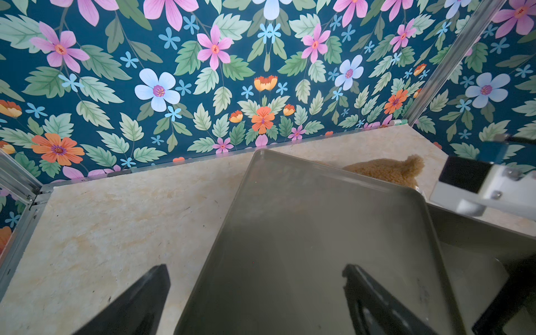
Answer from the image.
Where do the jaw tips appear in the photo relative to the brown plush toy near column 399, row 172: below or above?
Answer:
below
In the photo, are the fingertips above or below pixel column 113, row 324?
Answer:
above
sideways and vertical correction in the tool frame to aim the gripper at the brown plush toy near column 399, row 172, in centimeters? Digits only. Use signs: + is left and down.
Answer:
(-25.5, 7.1)
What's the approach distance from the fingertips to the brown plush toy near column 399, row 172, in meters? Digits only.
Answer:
0.237
